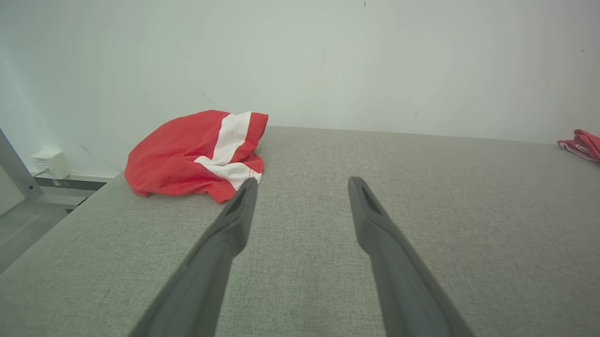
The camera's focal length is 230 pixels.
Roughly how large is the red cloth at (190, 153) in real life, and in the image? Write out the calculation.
True span ≈ 19.1 cm
Endpoints: (133, 149), (261, 159)
Apparent span = √((261 − 133)² + (159 − 149)²) = 128 px
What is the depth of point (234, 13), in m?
0.52
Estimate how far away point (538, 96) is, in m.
0.57
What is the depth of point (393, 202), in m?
0.27
